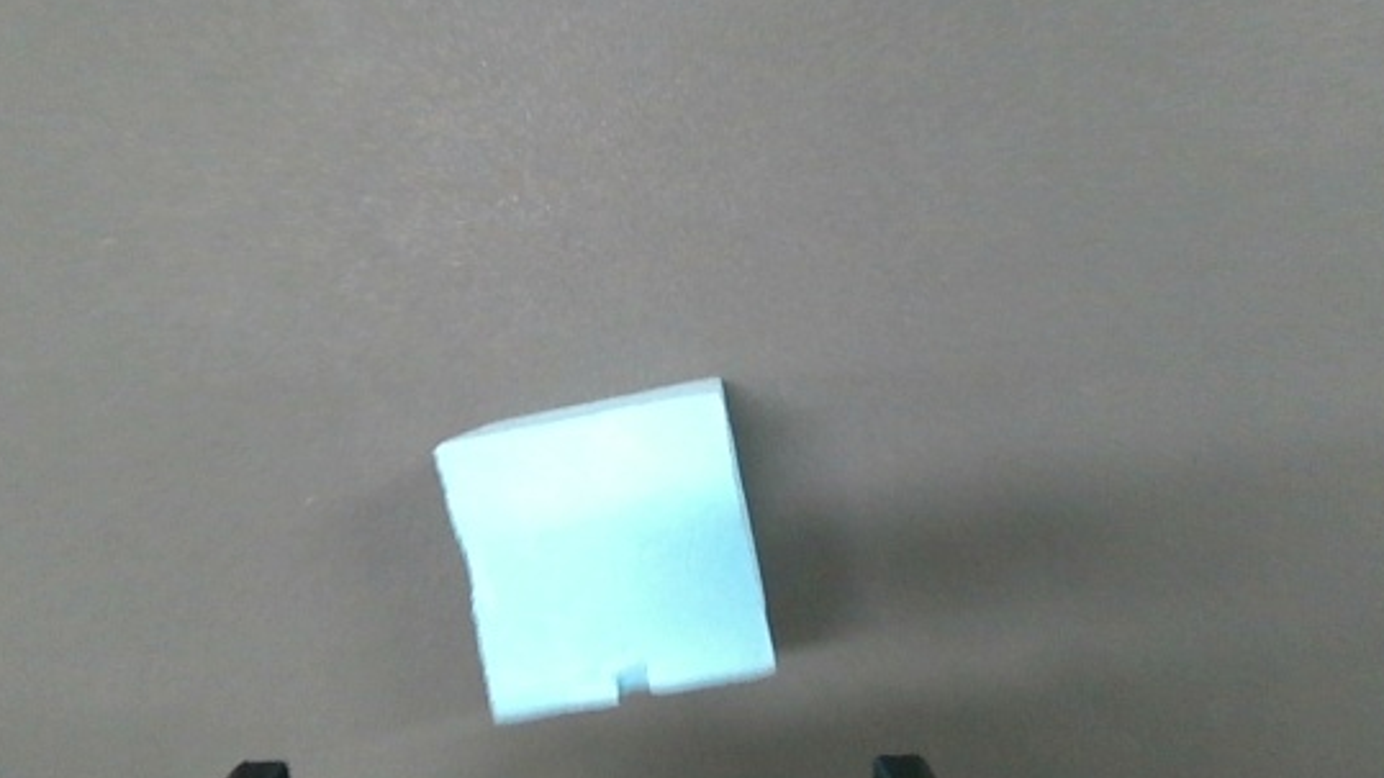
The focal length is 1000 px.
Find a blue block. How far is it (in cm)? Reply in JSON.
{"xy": [599, 514], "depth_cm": 19.8}
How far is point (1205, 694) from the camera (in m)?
0.26
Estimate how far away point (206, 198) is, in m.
0.26
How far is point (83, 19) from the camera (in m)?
0.26
